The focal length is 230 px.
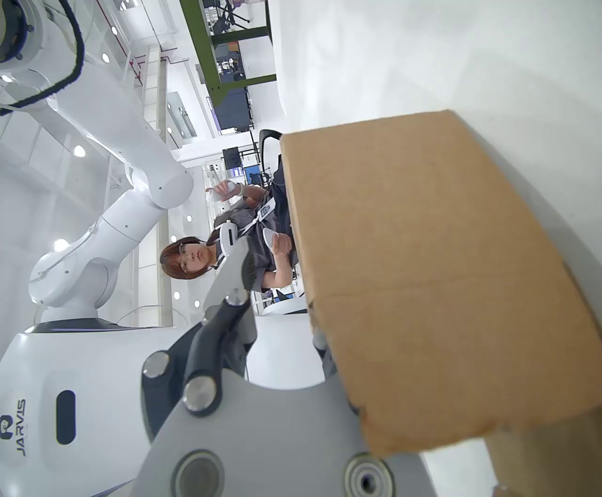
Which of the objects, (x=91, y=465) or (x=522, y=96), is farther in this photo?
(x=91, y=465)

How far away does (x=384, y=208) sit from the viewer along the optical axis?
0.071 metres

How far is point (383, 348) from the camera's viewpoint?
5.5cm

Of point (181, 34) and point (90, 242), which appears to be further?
point (181, 34)

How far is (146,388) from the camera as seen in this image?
0.063 metres

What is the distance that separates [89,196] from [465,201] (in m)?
5.694

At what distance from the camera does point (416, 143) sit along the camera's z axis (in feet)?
0.271

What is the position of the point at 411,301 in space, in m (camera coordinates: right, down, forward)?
(0.033, 0.018, 0.060)

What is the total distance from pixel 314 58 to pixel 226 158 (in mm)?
6428

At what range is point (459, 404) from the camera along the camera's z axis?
5.0 centimetres

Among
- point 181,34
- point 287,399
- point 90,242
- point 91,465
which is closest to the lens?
point 287,399

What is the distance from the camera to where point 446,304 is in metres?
0.060

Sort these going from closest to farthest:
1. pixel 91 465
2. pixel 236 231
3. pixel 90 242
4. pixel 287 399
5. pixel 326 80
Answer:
pixel 287 399 < pixel 326 80 < pixel 91 465 < pixel 90 242 < pixel 236 231

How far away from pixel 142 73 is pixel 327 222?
7995 millimetres

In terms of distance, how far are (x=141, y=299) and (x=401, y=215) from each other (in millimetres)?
5044

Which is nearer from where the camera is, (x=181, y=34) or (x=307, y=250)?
(x=307, y=250)

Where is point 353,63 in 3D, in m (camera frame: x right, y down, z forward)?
(0.046, -0.131, 0.162)

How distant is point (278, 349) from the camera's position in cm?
39.8

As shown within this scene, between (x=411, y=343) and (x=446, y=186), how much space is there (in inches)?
2.07

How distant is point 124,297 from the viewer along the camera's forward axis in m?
3.995

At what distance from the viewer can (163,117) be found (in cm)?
564.4

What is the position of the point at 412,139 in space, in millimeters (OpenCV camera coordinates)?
(46, -38, 84)

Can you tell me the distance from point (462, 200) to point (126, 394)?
0.465 meters
